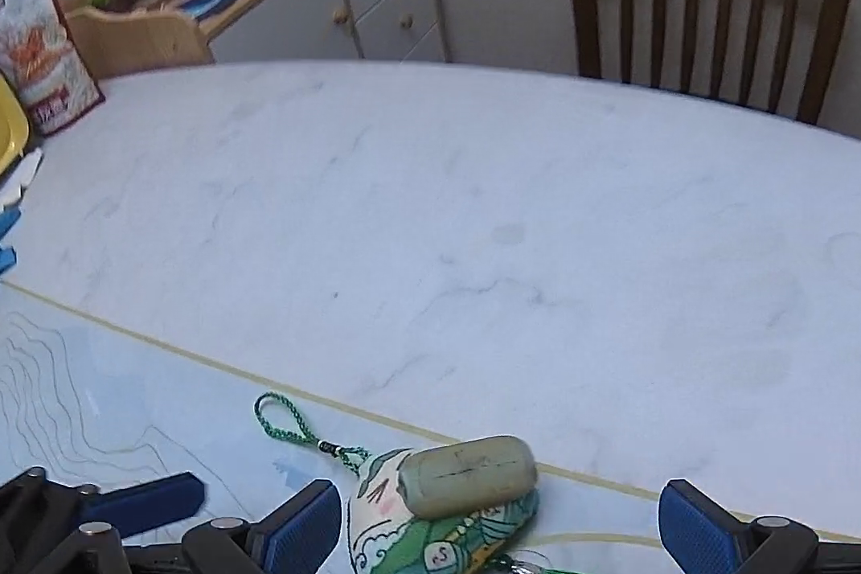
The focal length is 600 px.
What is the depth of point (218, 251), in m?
0.366
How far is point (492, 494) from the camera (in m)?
0.210
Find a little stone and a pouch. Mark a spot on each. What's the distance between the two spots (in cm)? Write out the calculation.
Little stone: at (468, 476), depth ≈ 20.7 cm
Pouch: at (438, 553), depth ≈ 20.7 cm
Gap across the image ≈ 3.1 cm
Depth gap = 20.7 − 20.7 = 0.0 cm
Straight-line distance = √(gap across the image² + depth gap²) = √(3.1² + 0.0²) = 3.1 cm
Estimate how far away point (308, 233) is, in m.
0.364
